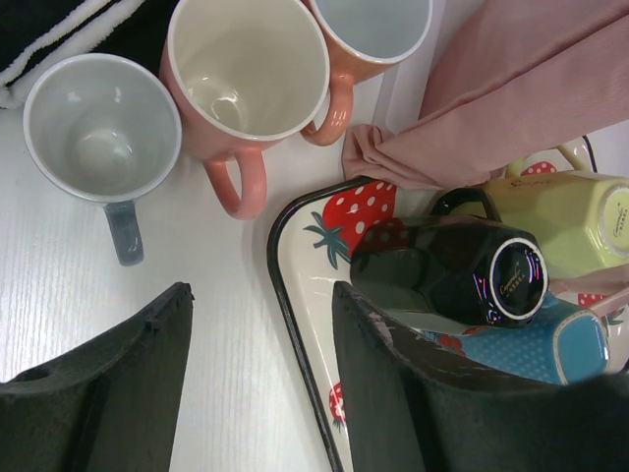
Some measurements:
### how much do we shift the wrist sideways to center the fingers on the black mug near [448, 269]
A rough figure will do.
right: 11 cm

### Does the blue mug near [555, 353] sit on the left-hand side of the gripper in this picture?
no

### If the end effector travels 40 cm straight along where it's pointed, does it stop short of the salmon-pink ceramic mug near [246, 54]?
no

### Is the blue mug near [555, 353] beyond where the jaws end up after a 6.2 cm advance along their pointing direction?
no

### How far do I need to slide sideways to line up with the yellow mug near [579, 206]? A rough figure will do.
right: 20 cm

### How far is the yellow mug near [579, 206] in front of your fingers, counting only the direction they point? A rough figure will do.
11 cm

